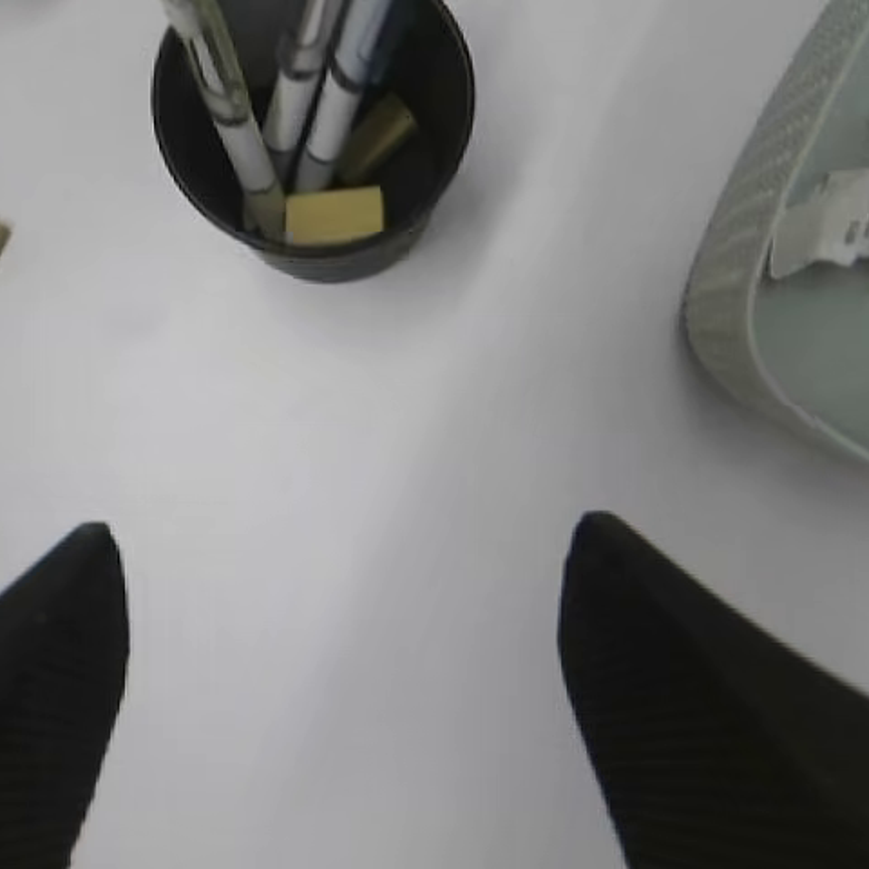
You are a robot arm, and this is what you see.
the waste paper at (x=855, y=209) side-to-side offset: Right by 16.7 cm.
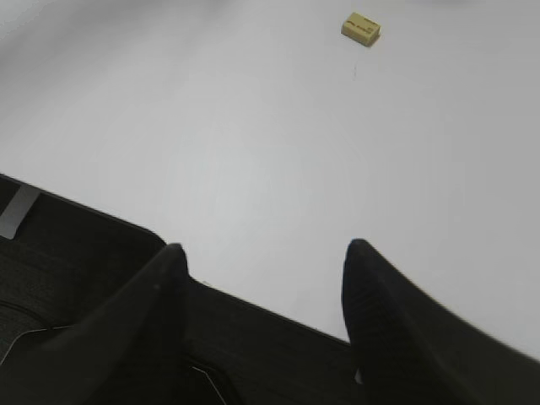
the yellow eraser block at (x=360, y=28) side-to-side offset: Right by 9.5 cm.
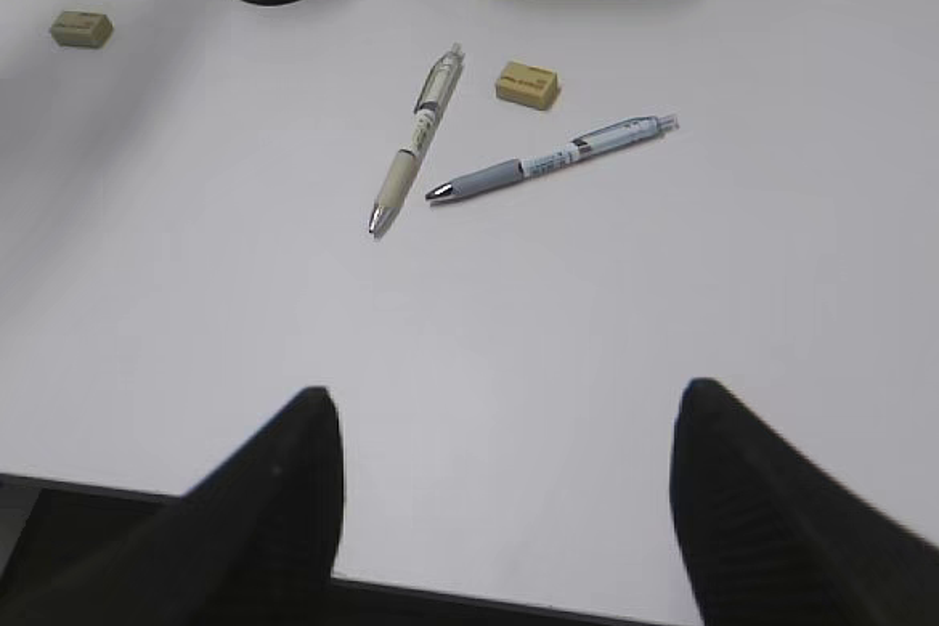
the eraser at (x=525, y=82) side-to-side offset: Right by 1.6 cm.
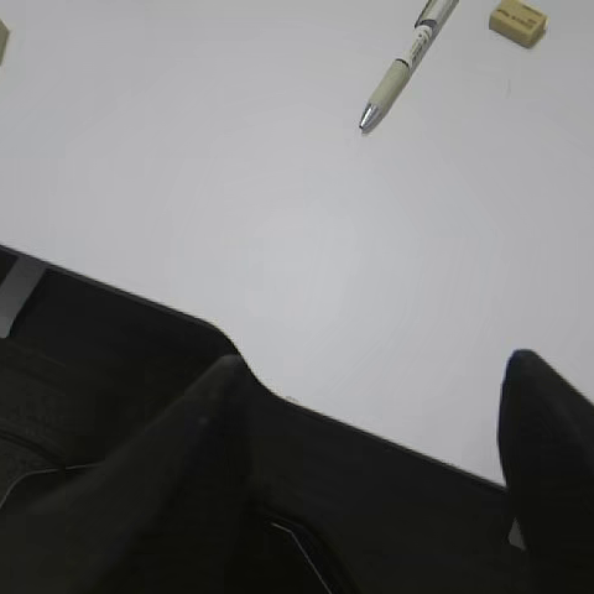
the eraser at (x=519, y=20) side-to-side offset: Right by 9.7 cm.
